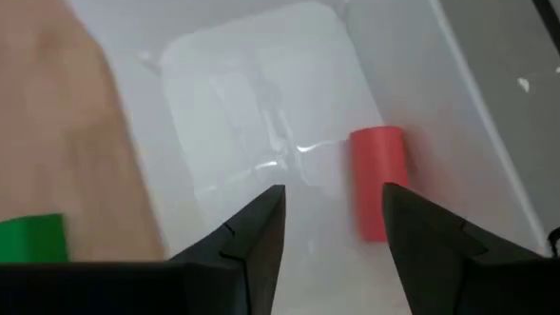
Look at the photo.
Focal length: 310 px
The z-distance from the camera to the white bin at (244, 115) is 19 centimetres.
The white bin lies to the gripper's left.
